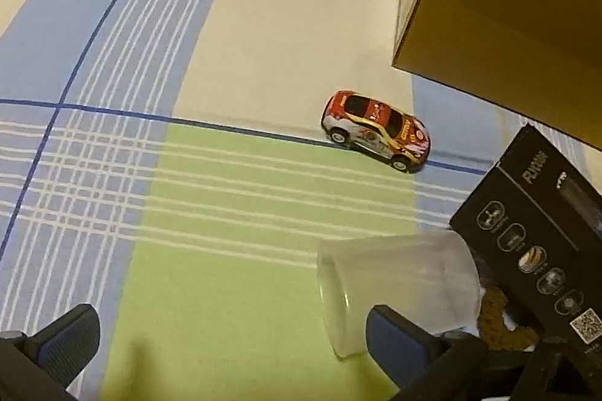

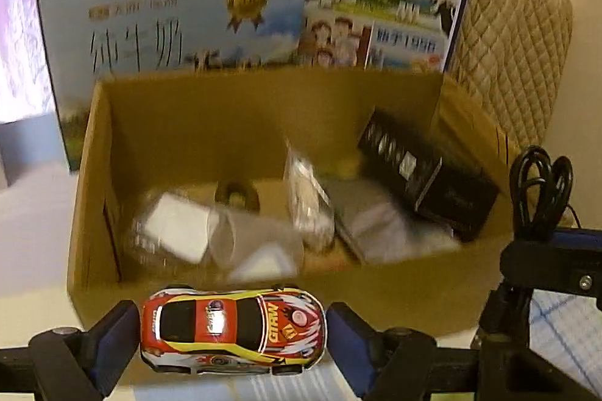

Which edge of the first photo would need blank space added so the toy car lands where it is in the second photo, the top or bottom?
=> top
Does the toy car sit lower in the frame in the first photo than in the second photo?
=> no
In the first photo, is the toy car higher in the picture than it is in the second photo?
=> yes
